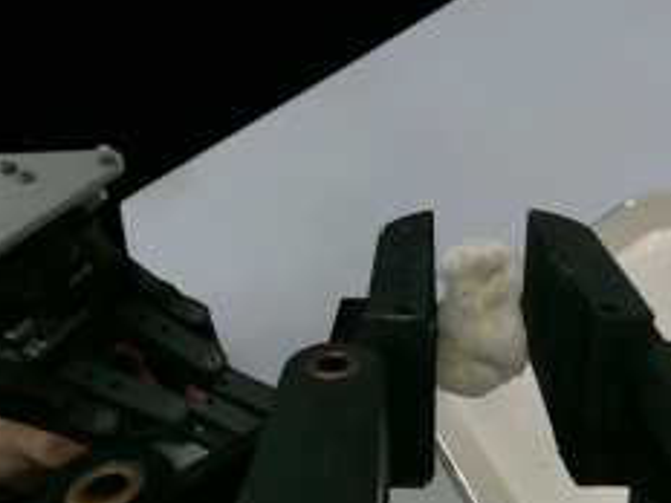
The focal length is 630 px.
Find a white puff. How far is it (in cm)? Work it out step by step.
Position in the image: (481, 330)
Endpoints: (481, 238), (481, 394)
Size in the image = 394 - 238 = 156 px
True size ≈ 2.3 cm
Distance from the camera = focal length × true size / size in the image = 630 × 2.3 / 156 = 9.3 cm
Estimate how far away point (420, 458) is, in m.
0.079
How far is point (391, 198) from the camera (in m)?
0.381
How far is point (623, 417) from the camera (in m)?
0.074
